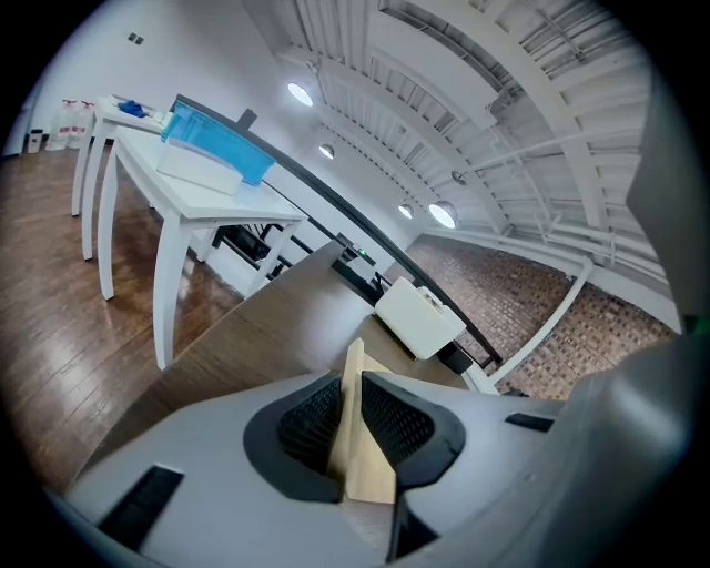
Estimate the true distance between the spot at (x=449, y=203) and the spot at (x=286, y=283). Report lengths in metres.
2.80 meters.
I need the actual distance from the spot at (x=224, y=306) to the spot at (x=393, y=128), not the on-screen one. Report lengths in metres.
4.38 meters.
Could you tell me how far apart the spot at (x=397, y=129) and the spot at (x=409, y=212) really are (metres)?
2.47 meters.
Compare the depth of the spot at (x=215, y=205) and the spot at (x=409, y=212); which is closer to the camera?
The spot at (x=215, y=205).
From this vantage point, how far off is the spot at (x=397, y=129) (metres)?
2.80 meters.
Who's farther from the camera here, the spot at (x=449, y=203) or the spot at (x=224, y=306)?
The spot at (x=449, y=203).
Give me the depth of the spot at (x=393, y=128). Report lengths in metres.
2.86 meters.
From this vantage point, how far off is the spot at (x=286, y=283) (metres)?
0.29 meters.
